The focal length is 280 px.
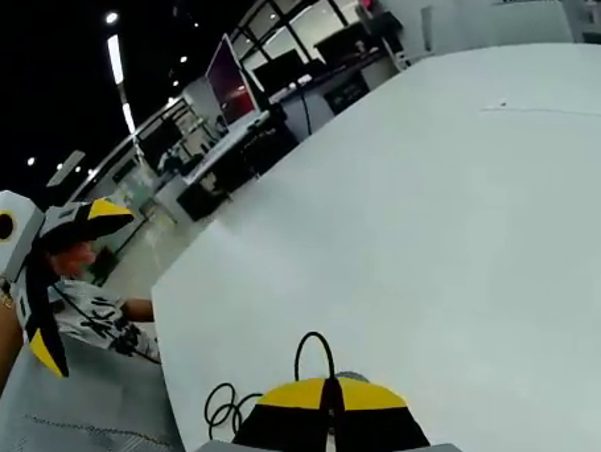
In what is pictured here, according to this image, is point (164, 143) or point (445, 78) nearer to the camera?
point (445, 78)

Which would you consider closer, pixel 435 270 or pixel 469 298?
pixel 469 298

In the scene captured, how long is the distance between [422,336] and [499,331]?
2.08 inches

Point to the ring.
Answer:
(355, 377)

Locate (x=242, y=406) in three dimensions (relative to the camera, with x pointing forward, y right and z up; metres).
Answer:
(0.195, -0.053, -0.148)

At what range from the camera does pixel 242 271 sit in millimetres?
364

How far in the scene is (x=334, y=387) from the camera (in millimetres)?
93

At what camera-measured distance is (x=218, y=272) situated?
1.323ft

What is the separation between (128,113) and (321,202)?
17.247ft

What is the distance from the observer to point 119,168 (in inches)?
184.02

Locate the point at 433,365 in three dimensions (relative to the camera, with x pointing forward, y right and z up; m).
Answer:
(0.141, 0.080, -0.085)

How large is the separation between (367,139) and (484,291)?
380mm

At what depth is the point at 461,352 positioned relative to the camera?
0.136 meters

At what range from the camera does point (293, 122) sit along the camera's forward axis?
2.087 meters

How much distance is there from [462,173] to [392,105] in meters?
0.385

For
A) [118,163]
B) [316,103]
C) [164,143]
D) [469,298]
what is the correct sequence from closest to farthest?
[469,298]
[316,103]
[164,143]
[118,163]

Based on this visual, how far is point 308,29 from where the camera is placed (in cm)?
319.6

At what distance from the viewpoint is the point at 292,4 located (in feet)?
9.791
